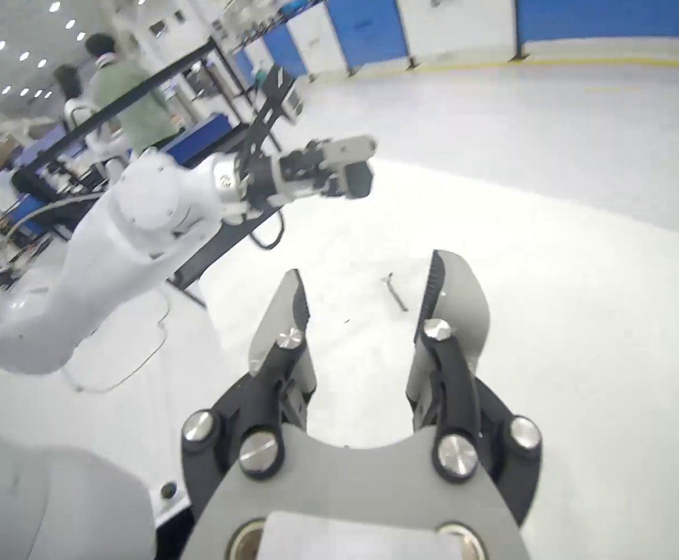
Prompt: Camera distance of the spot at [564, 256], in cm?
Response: 35.2 centimetres.

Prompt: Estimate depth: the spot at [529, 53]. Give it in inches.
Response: 89.7 inches.

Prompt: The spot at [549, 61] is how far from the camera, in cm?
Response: 210.3 centimetres.

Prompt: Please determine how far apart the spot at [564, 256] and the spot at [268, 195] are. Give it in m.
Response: 0.402 metres.

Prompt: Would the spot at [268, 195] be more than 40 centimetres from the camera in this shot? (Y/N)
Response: N.

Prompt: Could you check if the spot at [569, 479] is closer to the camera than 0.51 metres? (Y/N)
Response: Y.

